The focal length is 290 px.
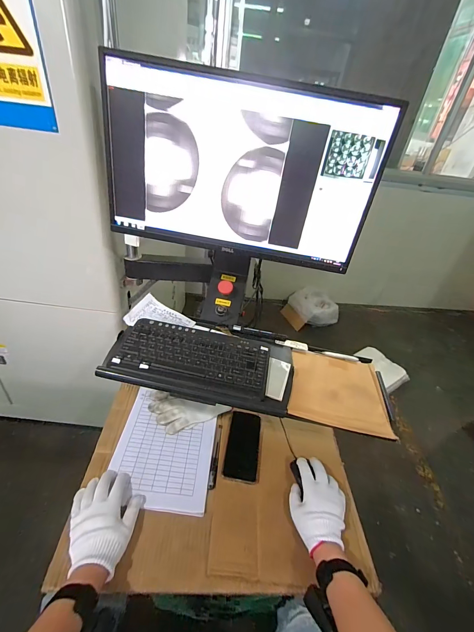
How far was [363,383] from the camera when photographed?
0.646 meters

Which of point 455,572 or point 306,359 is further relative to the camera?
point 455,572

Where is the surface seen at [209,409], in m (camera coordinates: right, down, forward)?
(-0.069, 0.235, 0.730)

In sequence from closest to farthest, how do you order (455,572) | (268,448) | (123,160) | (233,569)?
1. (233,569)
2. (123,160)
3. (268,448)
4. (455,572)

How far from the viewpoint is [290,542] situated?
541mm

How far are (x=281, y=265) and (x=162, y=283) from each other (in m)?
0.970

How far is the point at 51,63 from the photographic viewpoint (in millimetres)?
562

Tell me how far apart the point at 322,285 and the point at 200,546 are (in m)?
1.811

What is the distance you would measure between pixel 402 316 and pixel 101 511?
7.815 feet

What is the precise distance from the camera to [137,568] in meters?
0.490

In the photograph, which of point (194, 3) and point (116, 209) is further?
point (194, 3)

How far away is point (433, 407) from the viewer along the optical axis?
1846 millimetres

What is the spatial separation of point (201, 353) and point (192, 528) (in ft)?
1.070

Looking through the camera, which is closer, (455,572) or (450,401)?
(455,572)

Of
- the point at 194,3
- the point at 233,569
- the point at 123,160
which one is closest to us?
the point at 233,569

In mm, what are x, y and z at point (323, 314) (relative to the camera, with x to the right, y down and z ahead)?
(598, -7, 2020)

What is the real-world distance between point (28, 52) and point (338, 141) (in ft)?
1.999

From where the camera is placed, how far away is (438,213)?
232.4cm

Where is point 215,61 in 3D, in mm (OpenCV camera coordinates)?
(-112, -1302, 1492)

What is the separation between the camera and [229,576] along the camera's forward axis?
1.632 ft

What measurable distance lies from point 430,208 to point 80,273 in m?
2.632

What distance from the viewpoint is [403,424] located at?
1.506 metres

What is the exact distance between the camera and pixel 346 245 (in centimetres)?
63.0
